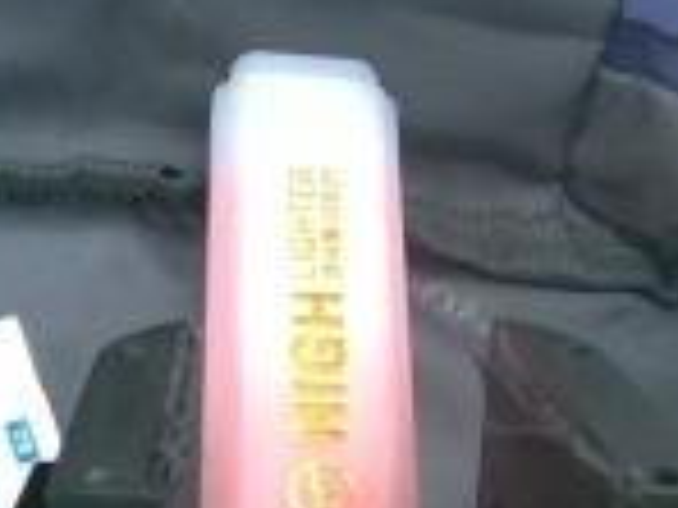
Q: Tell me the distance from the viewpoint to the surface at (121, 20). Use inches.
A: 5.7 in
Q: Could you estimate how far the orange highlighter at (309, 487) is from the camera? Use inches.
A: 3.5 in
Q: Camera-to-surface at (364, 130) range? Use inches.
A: 4.6 in
